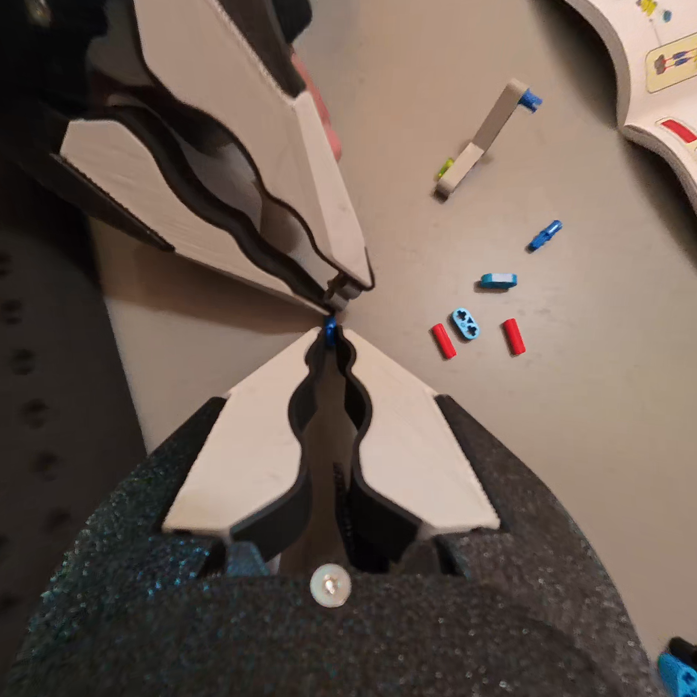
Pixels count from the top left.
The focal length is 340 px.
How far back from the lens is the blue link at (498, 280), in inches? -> 6.1
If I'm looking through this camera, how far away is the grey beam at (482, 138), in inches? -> 6.5
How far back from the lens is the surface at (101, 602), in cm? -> 5.0
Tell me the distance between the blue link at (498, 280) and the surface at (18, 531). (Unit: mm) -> 212
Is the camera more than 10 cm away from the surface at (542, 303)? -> yes
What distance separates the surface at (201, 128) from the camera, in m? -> 0.144
